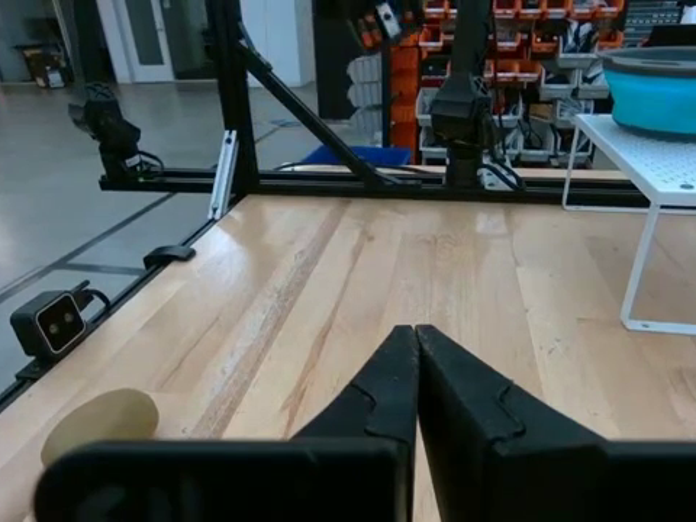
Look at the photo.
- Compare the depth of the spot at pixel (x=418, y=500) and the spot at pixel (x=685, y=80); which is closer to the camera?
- The spot at pixel (x=418, y=500).
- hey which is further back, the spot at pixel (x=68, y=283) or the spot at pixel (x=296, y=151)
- The spot at pixel (x=296, y=151).
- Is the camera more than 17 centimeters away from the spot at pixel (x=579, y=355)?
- Yep.
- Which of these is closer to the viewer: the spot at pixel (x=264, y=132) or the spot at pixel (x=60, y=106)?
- The spot at pixel (x=264, y=132).
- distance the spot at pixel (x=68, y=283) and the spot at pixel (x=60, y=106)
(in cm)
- 428 centimeters.
